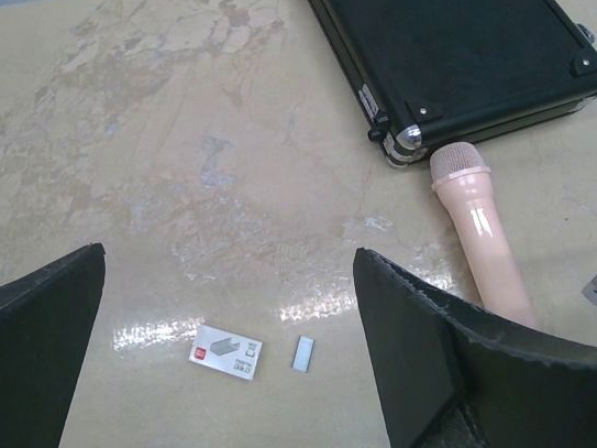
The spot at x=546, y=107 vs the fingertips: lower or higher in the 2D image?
Higher
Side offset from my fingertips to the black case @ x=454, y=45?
Right by 19.7 centimeters
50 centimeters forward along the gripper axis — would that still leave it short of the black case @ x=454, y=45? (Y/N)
N
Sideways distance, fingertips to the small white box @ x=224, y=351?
Left by 1.3 centimeters
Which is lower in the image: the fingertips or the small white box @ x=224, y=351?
The small white box @ x=224, y=351
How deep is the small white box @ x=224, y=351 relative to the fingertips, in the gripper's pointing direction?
Approximately 4.9 centimeters
